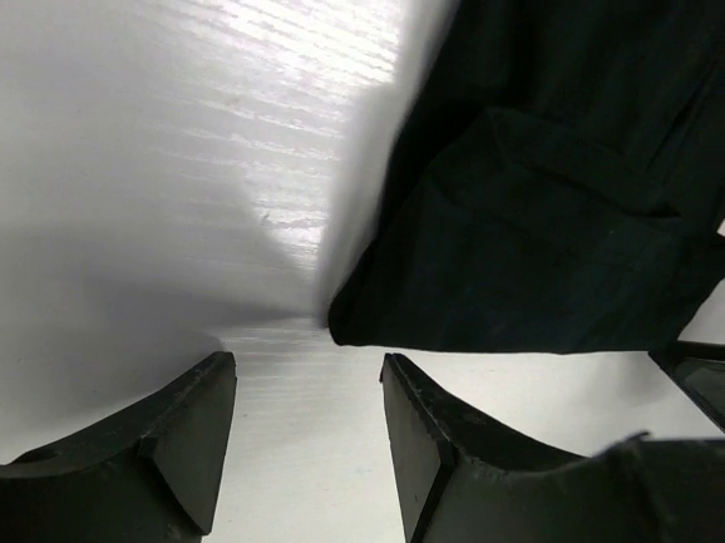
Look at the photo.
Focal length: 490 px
From the hand's current position, the dark cloth @ <553, 210> is to the right.
Moving straight along its axis, the tool tip reaches the level of the dark cloth @ <553, 210> after 0.056 m.
